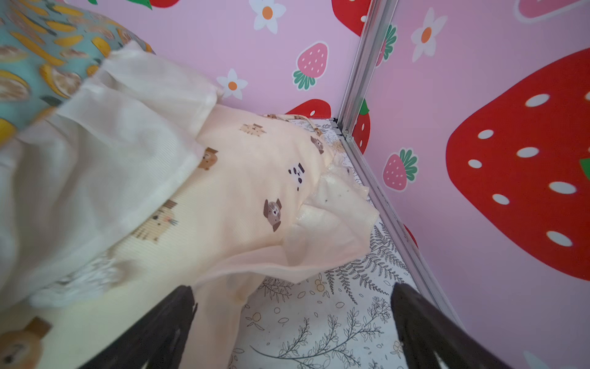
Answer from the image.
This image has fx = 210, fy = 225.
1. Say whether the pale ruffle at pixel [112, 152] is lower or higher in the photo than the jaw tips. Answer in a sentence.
In the photo, the pale ruffle at pixel [112, 152] appears higher than the jaw tips.
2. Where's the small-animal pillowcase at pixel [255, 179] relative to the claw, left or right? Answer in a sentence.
With the gripper as reference, the small-animal pillowcase at pixel [255, 179] sits to the left.
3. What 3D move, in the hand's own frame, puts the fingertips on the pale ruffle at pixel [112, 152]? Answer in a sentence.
The TCP reaches the pale ruffle at pixel [112, 152] after a tool-frame translation of 11.4 centimeters left, 4.6 centimeters up and 6.0 centimeters forward.
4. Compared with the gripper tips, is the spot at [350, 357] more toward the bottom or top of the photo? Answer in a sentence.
The spot at [350, 357] is closer to the bottom edge than the gripper tips.
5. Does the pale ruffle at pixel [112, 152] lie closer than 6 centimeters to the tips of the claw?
No.
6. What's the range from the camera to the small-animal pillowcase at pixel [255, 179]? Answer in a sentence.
From where the picture was taken, the small-animal pillowcase at pixel [255, 179] is about 19.4 centimeters away.
